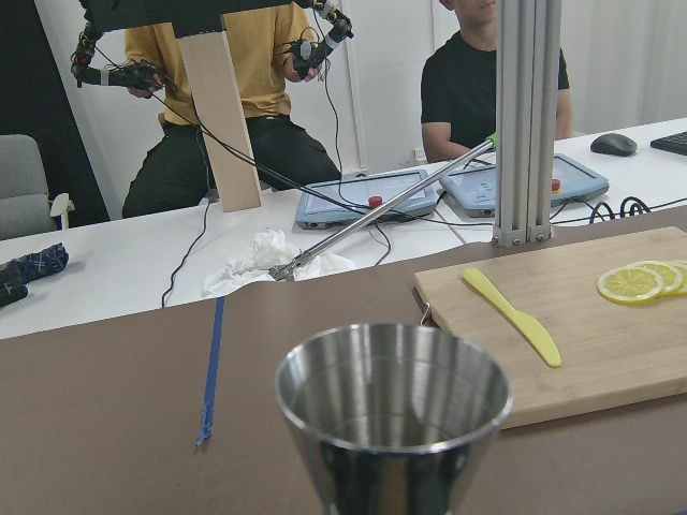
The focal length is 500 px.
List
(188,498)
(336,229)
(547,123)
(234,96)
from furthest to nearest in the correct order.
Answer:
(234,96) → (336,229) → (547,123) → (188,498)

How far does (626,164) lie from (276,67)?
1.031 meters

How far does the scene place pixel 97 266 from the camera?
3.372ft

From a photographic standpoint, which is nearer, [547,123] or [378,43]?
[547,123]

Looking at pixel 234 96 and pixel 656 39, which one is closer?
pixel 234 96

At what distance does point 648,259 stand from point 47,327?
2.911 feet

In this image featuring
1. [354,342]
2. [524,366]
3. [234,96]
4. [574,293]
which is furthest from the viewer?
[234,96]

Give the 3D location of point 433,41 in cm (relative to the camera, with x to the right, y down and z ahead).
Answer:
(42.4, -104.5, 237.8)

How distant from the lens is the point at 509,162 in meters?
0.592

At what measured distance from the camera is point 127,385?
50.1 cm

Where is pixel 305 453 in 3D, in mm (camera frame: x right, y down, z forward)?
(-16, 78, 202)

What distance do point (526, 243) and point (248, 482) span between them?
444 millimetres

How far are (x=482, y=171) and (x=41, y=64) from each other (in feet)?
6.049

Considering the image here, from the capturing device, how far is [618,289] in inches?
19.54

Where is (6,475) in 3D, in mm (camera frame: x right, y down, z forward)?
(-283, 181, 416)

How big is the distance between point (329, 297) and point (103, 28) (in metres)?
0.813

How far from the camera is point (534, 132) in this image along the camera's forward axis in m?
0.578

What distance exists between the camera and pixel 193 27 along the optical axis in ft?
3.383

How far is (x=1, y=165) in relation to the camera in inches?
77.48

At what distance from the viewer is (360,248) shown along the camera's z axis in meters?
0.943

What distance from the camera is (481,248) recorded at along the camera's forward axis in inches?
25.30

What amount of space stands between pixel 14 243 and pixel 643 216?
1.331 meters
